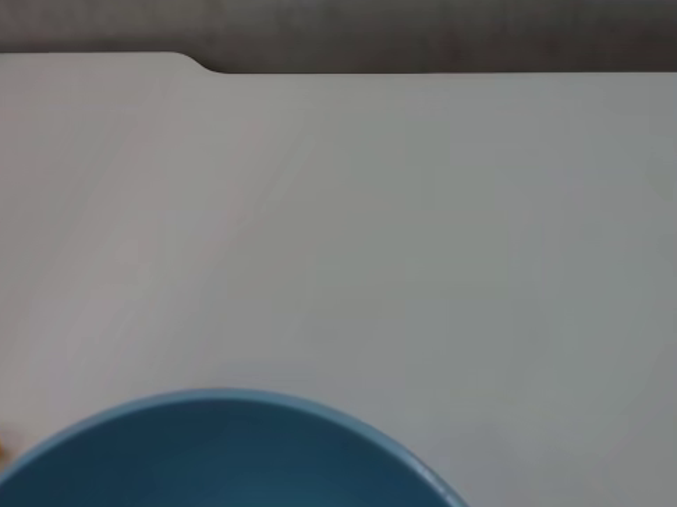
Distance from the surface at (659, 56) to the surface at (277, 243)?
about 9.8 in
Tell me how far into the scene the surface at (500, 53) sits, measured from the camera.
about 20.6 in
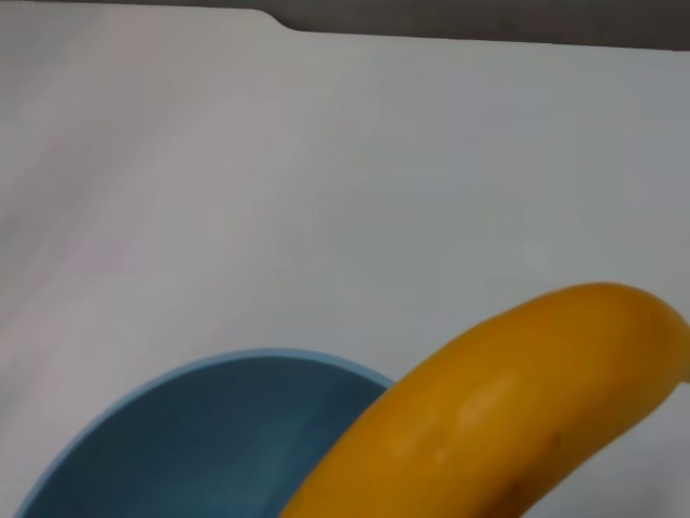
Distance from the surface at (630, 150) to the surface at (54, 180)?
about 13.9 in
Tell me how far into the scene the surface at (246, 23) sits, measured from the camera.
about 19.6 in
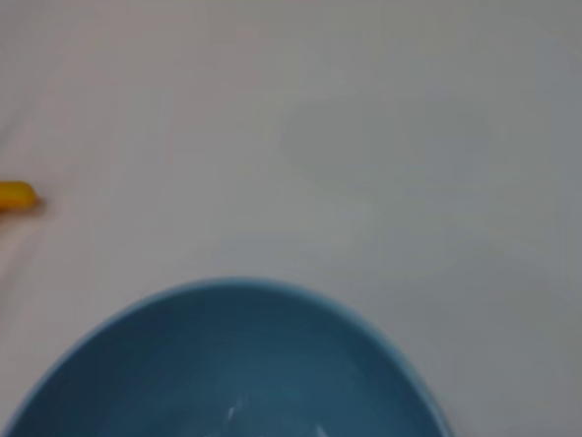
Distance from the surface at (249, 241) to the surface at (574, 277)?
about 6.0 in
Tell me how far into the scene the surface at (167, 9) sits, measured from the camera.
about 16.3 in
